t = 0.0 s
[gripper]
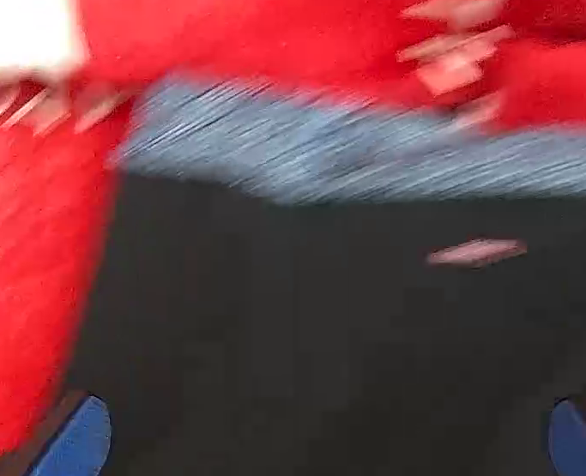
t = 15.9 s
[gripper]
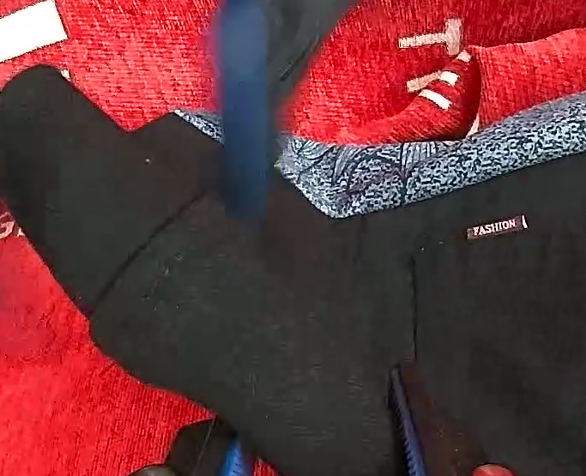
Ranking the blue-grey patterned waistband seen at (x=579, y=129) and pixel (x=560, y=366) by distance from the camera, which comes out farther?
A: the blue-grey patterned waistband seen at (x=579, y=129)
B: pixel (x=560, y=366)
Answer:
A
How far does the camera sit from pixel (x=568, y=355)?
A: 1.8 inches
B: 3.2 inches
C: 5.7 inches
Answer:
C
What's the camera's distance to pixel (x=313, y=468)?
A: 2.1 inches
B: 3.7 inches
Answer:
B
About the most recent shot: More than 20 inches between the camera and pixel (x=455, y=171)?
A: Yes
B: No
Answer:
B
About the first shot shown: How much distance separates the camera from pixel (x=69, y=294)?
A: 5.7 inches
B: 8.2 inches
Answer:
B
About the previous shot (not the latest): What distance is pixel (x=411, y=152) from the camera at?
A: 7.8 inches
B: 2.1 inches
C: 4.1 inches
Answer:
A
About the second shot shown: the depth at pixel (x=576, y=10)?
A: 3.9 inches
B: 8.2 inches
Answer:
B
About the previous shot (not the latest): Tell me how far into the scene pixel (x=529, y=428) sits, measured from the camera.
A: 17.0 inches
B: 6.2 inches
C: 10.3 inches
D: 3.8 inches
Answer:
B
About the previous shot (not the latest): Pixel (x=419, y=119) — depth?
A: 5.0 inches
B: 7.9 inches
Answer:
B
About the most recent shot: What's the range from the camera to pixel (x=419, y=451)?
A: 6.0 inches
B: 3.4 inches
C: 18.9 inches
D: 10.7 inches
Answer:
B
